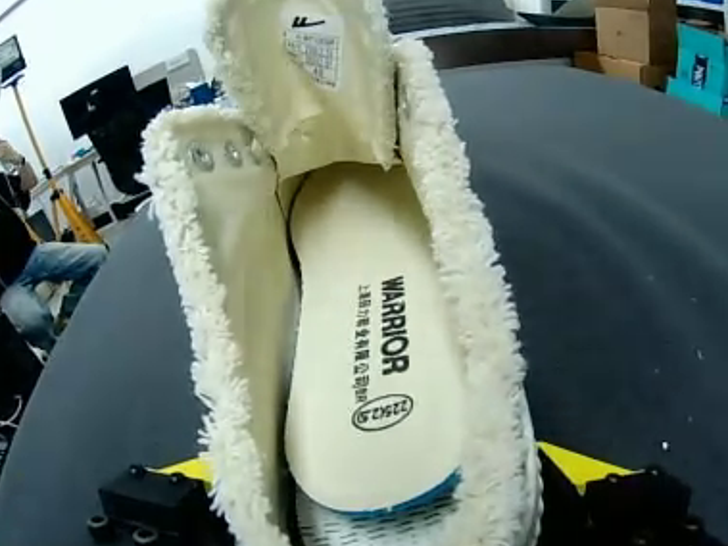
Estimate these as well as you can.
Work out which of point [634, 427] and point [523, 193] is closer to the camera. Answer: Point [634, 427]
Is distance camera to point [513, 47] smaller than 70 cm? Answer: No
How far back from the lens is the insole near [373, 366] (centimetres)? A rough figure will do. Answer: 10 cm
